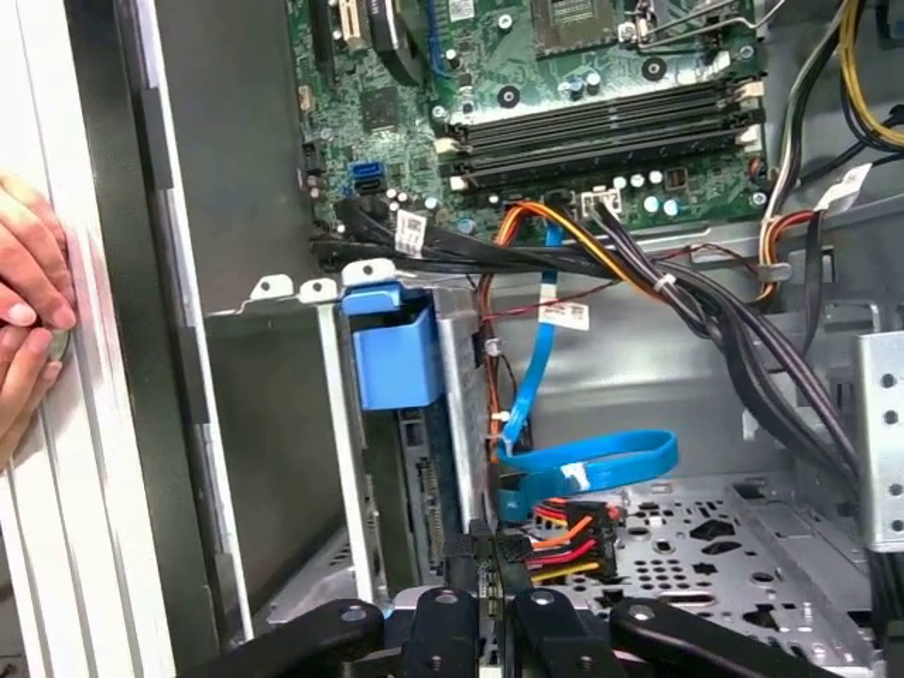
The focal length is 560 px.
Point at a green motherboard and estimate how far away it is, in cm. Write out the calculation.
Location: (503, 102)
Endpoints: (300, 118), (763, 118)
Size in the image = 763 − 300 = 463 px
Physical size ≈ 24.4 cm
Distance from the camera = focal length × physical size ÷ size in the image = 560 × 24.4 ÷ 463 = 29.5 cm
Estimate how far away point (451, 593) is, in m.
0.115
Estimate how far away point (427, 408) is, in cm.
18.6
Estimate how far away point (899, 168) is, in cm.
27.5
